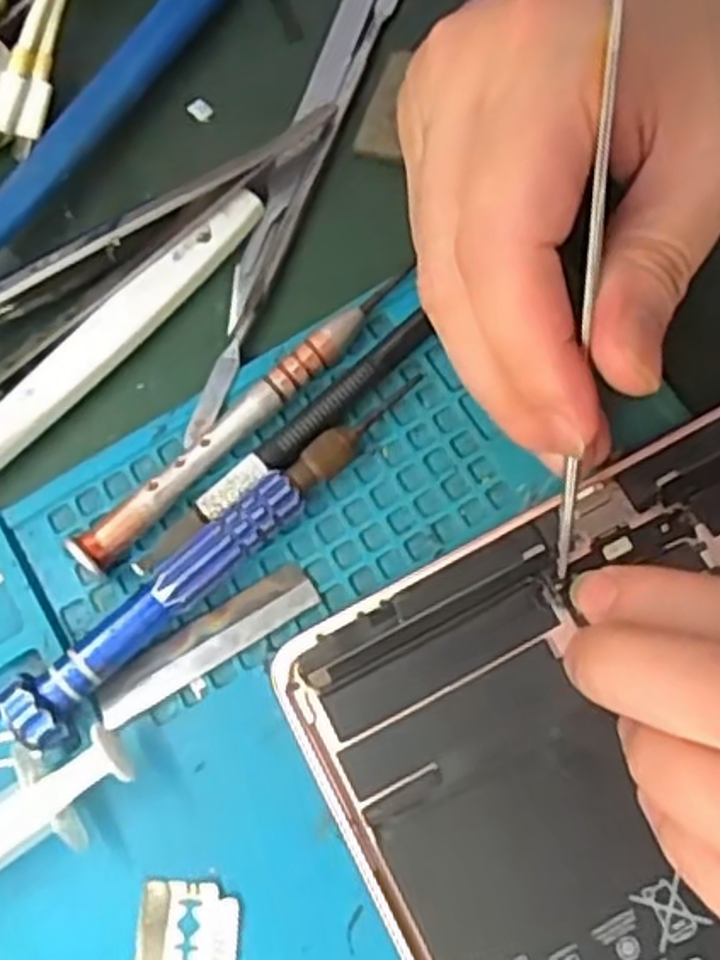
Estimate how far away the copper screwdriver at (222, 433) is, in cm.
24.3
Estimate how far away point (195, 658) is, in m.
0.23
